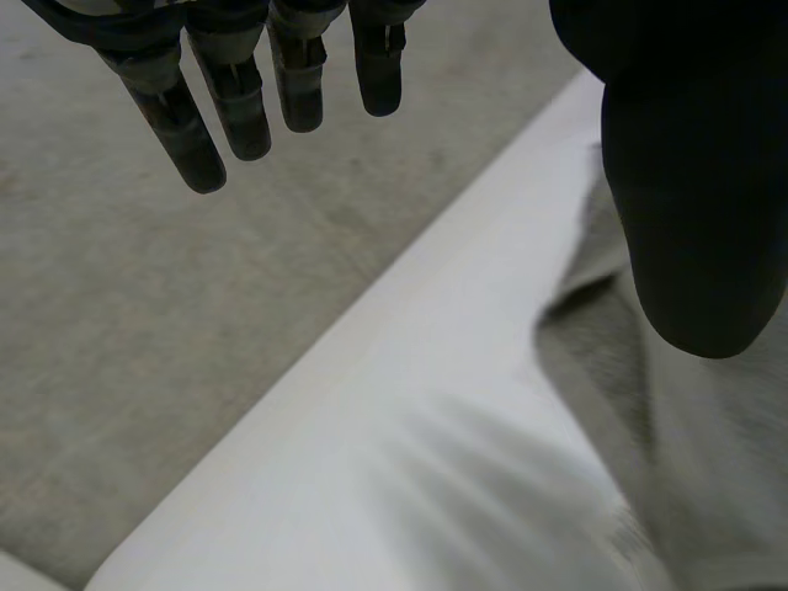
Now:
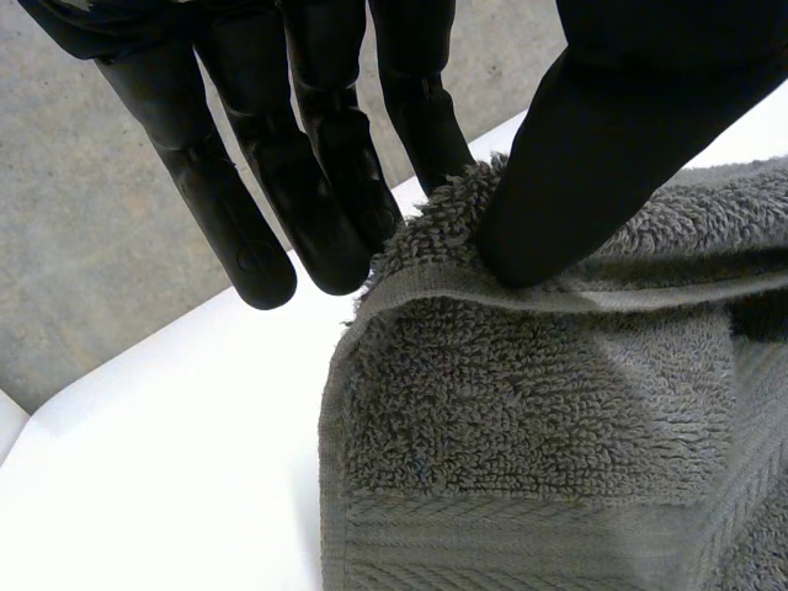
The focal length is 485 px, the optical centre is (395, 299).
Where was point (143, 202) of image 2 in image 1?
[146, 363]
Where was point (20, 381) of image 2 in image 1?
[63, 563]
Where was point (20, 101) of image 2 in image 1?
[21, 307]
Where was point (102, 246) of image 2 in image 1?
[117, 414]
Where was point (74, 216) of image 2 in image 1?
[86, 393]
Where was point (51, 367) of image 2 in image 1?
[90, 541]
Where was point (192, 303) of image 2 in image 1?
[211, 443]
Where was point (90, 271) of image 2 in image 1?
[110, 440]
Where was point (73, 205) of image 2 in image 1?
[83, 383]
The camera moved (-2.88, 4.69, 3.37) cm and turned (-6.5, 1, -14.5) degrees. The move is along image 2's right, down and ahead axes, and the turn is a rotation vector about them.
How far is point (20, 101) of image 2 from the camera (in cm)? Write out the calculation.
Match in image 1: (21, 307)
Lens distortion: small
Without the rotation = (21, 307) rotated by (6.5, -1, 14.5) degrees = (19, 154)
Parallax in y = 154 - 101 = 53 px
Pixels from centre = 154 - 299 = -145 px
Depth = (focal length · move down - pixels from centre · move ahead) / parallax = (485 · 4.69 - (-145) · 3.37) / 53 = (2274.65 - (-488.65)) / 53 = 2763.3 / 53 = 52.1 cm
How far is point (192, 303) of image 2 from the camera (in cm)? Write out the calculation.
Match in image 1: (211, 443)
Lens distortion: small
Without the rotation = (211, 443) rotated by (6.5, -1, 14.5) degrees = (182, 336)
Parallax in y = 336 - 303 = 33 px
Pixels from centre = 336 - 299 = 37 px
Depth = (focal length · move down - pixels from centre · move ahead) / parallax = (485 · 4.69 - 37 · 3.37) / 33 = (2274.65 - 124.69) / 33 = 2149.96 / 33 = 65.2 cm
